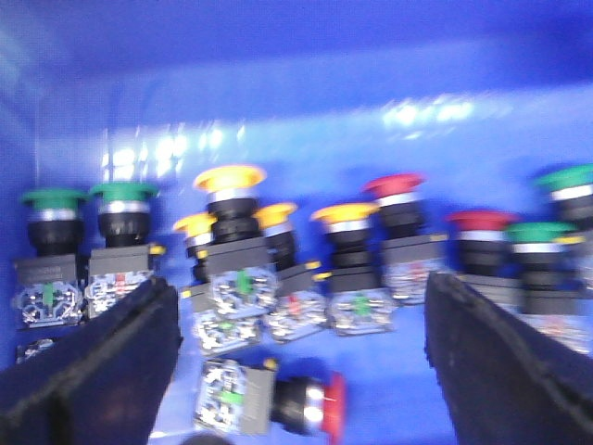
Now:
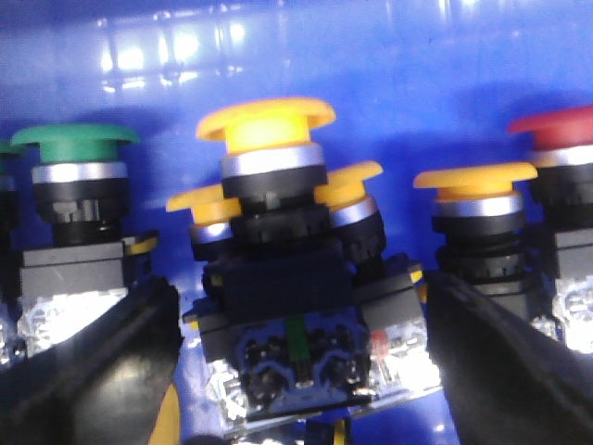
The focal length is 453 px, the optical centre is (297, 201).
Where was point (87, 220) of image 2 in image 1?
[128, 233]
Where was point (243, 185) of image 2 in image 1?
[217, 206]
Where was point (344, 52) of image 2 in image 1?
[277, 148]
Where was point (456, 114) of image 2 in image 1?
[340, 182]
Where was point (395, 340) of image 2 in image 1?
[302, 300]
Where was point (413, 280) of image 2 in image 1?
[312, 267]
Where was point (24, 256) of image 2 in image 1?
[91, 252]
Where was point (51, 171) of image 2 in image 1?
[110, 207]
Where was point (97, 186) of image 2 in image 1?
[134, 215]
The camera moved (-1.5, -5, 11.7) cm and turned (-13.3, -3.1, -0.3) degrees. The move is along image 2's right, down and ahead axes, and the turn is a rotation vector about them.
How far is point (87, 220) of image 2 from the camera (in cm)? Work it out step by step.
Same point in image 1: (128, 233)
Lens distortion: small
With the camera's turn undone = (128, 233) rotated by (13.3, 3.1, 0.3) degrees = (154, 127)
Shift in y = 127 - 220 = -93 px
Pixels from centre = 127 - 201 = -74 px
Depth = (focal length × move down - pixels from centre × move ahead) / shift = (453 × (-5) - (-74) × 11.7) / (-93) = (-2265 - (-865.8)) / (-93) = -1399.2 / (-93) = 15.0 cm
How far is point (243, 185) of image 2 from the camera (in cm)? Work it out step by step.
Same point in image 1: (217, 206)
Lens distortion: small
With the camera's turn undone = (217, 206) rotated by (13.3, 3.1, 0.3) degrees = (241, 99)
Shift in y = 99 - 185 = -86 px
Pixels from centre = 99 - 201 = -102 px
Depth = (focal length × move down - pixels from centre × move ahead) / shift = (453 × (-5) - (-102) × 11.7) / (-86) = (-2265 - (-1193.4)) / (-86) = -1071.6 / (-86) = 12.5 cm
